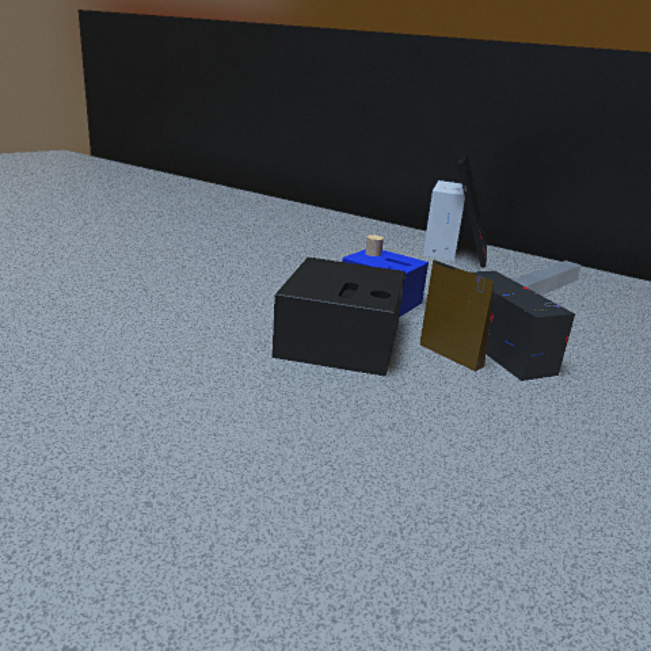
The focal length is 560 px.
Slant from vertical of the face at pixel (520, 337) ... 0°
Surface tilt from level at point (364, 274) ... 0°
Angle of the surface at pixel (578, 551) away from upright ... 90°
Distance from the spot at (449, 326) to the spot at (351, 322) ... 4 inches
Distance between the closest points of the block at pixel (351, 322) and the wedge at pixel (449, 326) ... 1 inch
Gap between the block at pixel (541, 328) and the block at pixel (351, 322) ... 2 inches
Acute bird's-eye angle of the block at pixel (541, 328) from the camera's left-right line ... 69°
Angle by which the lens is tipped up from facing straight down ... 66°
